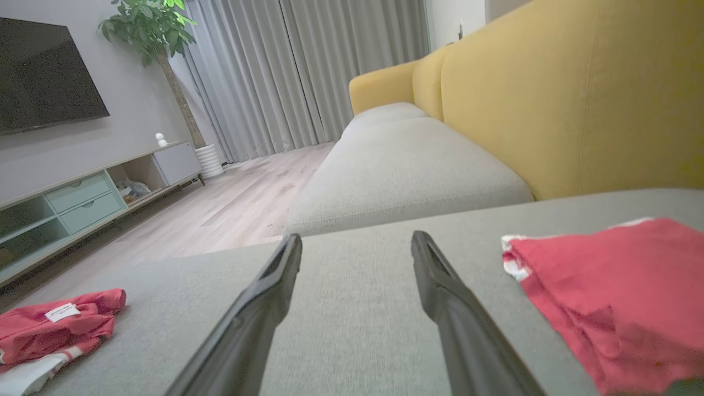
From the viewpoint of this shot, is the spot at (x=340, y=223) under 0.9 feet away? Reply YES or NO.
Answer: NO
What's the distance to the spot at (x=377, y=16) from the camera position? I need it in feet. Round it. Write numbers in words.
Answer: ten feet
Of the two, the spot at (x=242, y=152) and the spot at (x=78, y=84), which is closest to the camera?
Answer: the spot at (x=78, y=84)
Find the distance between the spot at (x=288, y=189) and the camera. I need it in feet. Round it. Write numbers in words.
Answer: seven feet
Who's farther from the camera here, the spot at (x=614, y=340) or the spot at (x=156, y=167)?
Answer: the spot at (x=156, y=167)
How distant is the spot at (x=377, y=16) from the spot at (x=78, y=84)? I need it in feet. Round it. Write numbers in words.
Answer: ten feet
